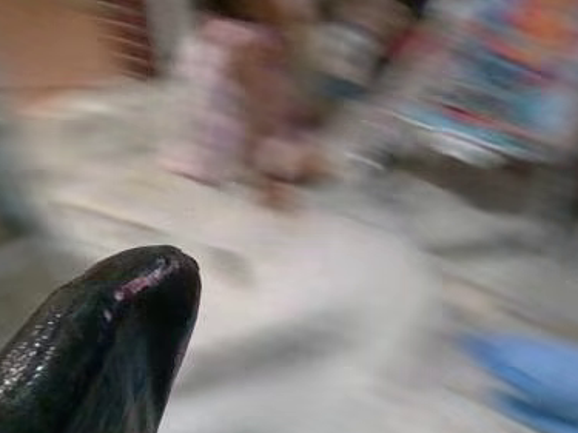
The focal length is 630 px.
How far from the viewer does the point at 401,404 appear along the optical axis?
3.116 ft

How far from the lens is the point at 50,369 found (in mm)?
66

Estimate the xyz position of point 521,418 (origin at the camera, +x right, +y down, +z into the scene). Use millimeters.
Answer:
(358, 311, 919)

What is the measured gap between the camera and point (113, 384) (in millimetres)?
73

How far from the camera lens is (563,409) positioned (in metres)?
0.919

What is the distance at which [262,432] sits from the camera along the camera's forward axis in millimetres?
926

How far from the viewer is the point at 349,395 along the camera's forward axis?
0.970 meters

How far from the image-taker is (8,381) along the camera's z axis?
64 millimetres

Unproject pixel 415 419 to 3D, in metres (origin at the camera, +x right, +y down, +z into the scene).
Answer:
(0.193, 0.311, 0.928)

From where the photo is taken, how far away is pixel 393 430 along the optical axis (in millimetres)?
916

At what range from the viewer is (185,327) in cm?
9.9
